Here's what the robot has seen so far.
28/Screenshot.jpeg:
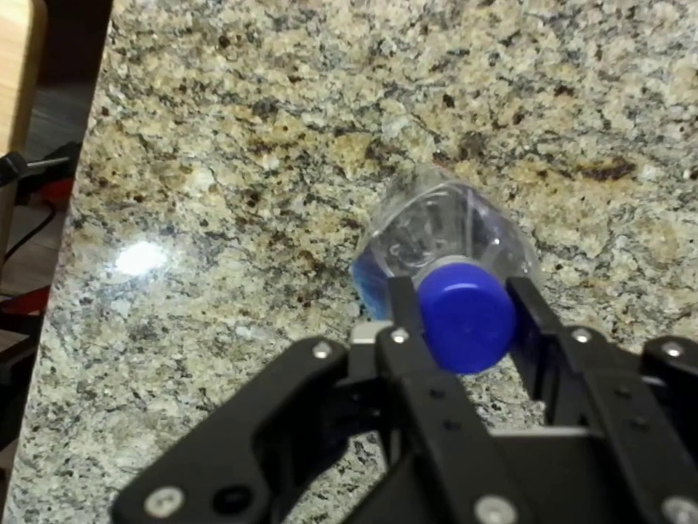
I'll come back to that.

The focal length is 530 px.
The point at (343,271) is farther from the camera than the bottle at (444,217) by 14.3 cm.
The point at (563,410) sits 12.7 cm from the camera.
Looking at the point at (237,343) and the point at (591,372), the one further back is the point at (237,343).
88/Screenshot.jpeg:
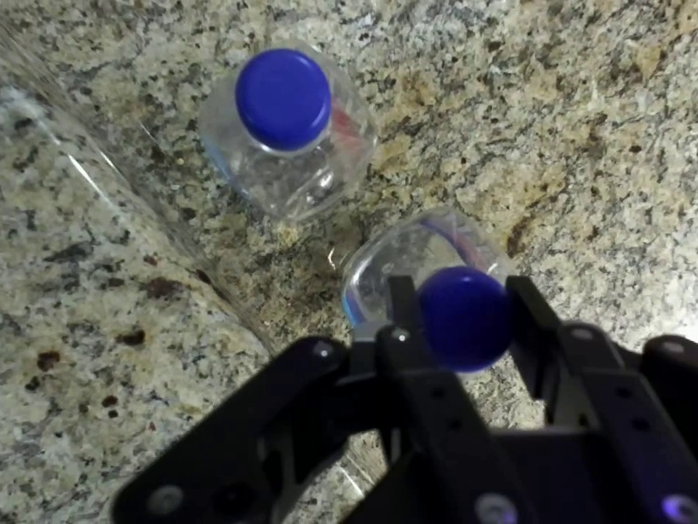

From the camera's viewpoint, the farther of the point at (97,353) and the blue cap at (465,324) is the point at (97,353).
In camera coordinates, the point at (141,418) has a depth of 23.2 cm.
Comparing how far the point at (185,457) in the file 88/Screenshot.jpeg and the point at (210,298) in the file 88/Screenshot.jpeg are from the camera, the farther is the point at (210,298) in the file 88/Screenshot.jpeg.
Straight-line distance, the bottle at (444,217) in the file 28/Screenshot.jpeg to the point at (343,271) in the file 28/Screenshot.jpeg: 15.0 cm.
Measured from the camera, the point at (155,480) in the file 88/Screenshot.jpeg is 8.5 cm away.
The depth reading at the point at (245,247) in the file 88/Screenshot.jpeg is 34.6 cm.
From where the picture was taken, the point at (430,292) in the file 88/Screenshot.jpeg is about 16.1 cm away.
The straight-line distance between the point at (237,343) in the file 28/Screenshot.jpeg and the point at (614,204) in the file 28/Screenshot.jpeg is 25.3 cm.
